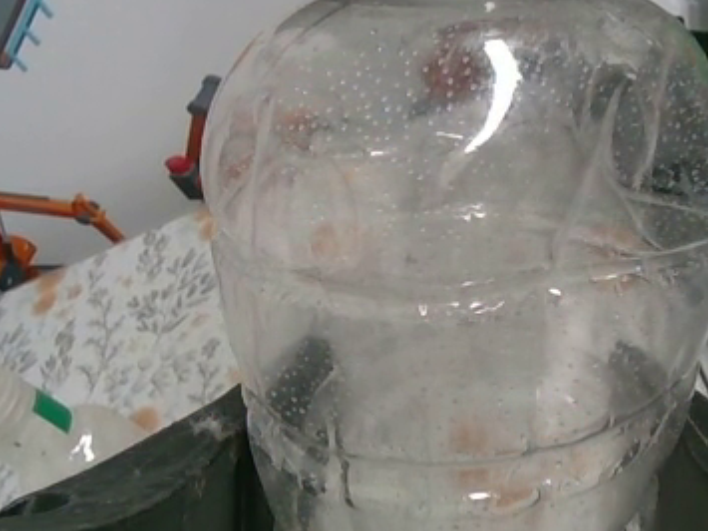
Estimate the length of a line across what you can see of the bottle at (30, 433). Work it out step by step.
True span ~ 4.6 cm
Edge pixels: (16, 471), (47, 393)
Span in the image = sqrt((47 - 16)**2 + (471 - 393)**2) = 84 px
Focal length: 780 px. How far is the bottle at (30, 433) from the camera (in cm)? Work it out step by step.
Distance from the camera = focal length * true span / span in the image = 780 * 4.6 / 84 = 42.7 cm
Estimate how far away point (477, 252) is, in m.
0.068
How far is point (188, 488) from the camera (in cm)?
8.1
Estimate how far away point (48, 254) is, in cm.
91.3
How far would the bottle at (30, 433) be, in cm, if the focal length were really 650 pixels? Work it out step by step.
Distance from the camera = focal length * true span / span in the image = 650 * 4.6 / 84 = 35.6 cm
